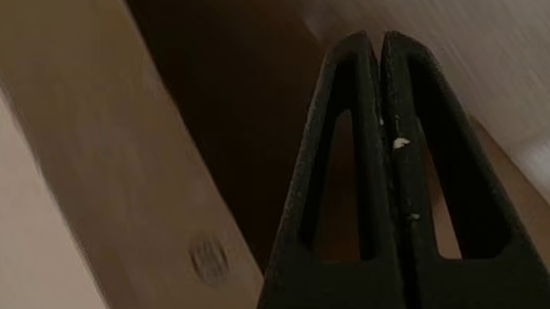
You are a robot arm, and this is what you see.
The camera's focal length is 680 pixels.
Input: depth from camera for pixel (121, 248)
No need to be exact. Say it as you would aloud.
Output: Fourteen centimetres
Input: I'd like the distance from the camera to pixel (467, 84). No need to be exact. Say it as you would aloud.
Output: Twenty-three centimetres
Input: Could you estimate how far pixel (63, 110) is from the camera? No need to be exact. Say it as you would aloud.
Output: Fourteen centimetres
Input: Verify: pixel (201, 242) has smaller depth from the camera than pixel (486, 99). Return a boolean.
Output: True
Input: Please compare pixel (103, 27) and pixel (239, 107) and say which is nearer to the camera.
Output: Pixel (103, 27)
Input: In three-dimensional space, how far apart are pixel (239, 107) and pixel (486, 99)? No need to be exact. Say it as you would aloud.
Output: Eleven centimetres
